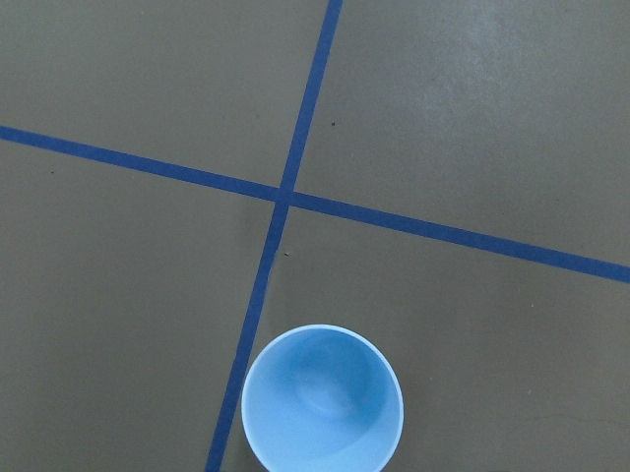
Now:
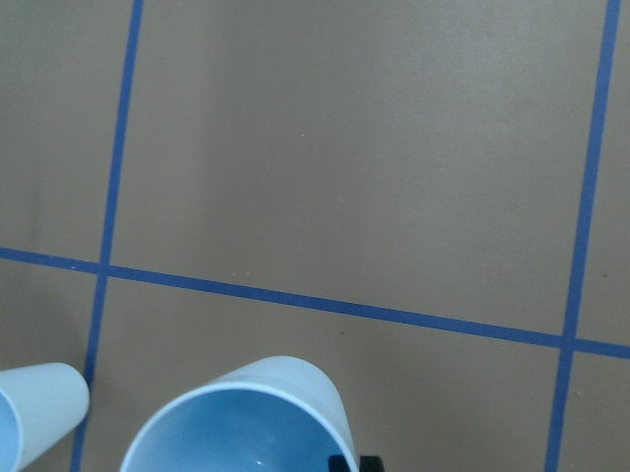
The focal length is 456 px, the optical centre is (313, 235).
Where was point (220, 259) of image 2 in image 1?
out of view
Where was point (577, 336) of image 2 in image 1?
[294, 189]
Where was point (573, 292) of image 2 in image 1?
[297, 141]
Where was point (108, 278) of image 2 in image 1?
out of view
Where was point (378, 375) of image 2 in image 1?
[83, 219]
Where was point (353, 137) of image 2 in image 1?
out of view
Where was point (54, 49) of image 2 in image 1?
out of view
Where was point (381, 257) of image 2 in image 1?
[106, 92]
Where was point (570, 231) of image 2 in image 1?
[302, 75]
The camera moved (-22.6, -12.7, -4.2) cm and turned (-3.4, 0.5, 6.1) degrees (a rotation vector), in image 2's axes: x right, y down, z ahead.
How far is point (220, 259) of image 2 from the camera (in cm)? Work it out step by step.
Match in image 1: out of view, so can't triangulate
Depth by eye ≈ 39.2 cm
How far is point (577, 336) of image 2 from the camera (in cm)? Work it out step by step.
Match in image 1: (294, 189)
Lens distortion: small
With the camera's turn undone = (294, 189) rotated by (3.4, -0.5, -6.1) degrees = (284, 164)
Shift in x = 284 - 577 = -293 px
Pixels from centre = 284 - 313 = -29 px
Depth = (focal length * move right - pixels from centre * move ahead) / shift = (456 * (-22.6) - (-29) * (-4.2)) / (-293) = (-10305.6 - 121.8) / (-293) = -10427.4 / (-293) = 35.6 cm
